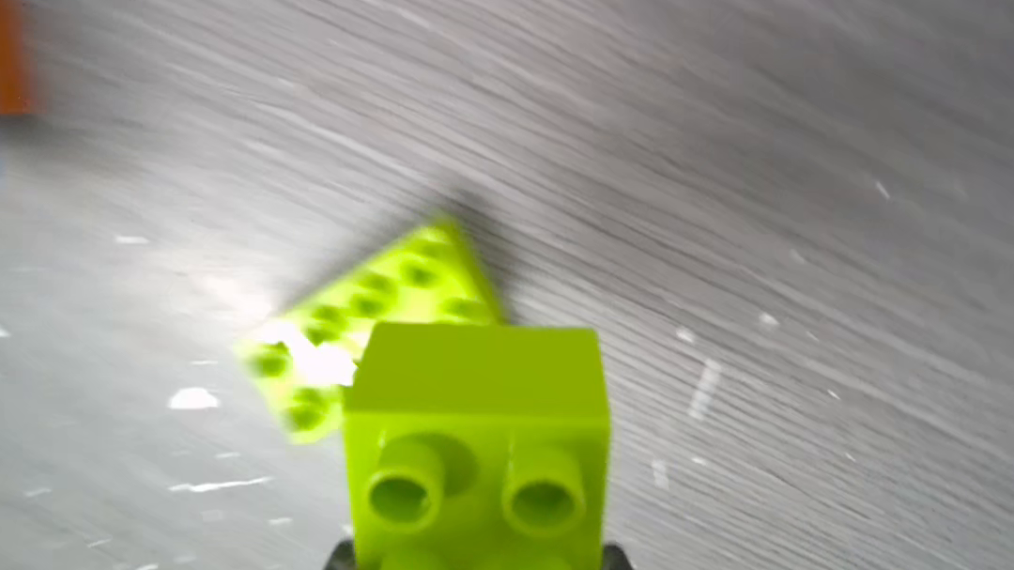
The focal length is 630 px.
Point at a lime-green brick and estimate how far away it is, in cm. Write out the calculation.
Pixel: (473, 408)
Endpoints: (356, 549), (601, 549)
Size in pixels = 601 − 356 = 245 px
Real size ≈ 2.9 cm
Distance = focal length × real size ÷ size in pixels = 630 × 2.9 ÷ 245 = 7.5 cm
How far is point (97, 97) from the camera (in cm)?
18.2
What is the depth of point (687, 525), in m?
0.18
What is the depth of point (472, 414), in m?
0.07
